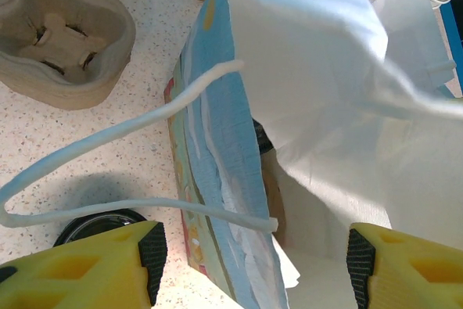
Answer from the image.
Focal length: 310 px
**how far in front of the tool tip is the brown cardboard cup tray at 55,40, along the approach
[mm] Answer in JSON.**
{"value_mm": 223}

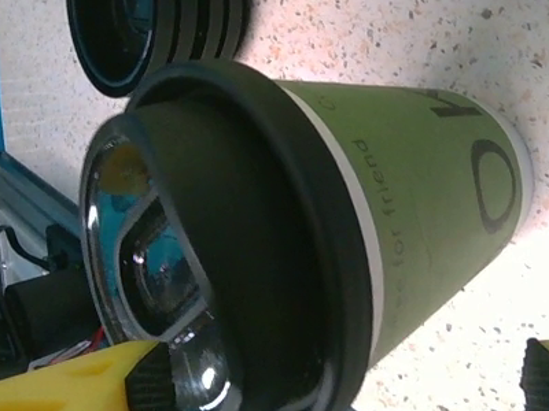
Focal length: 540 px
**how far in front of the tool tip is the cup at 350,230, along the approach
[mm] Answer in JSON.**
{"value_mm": 15}

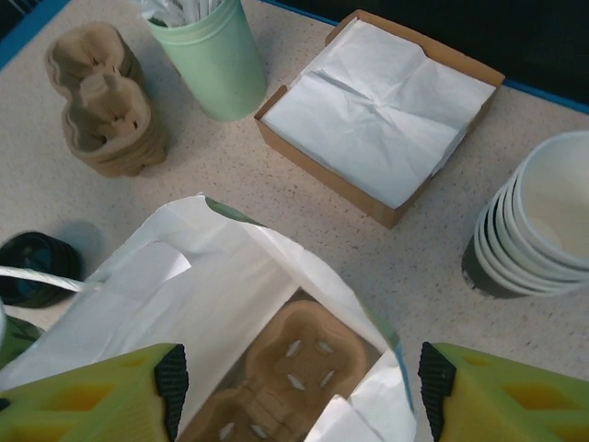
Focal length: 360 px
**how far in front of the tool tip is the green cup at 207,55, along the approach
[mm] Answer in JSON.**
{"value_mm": 379}

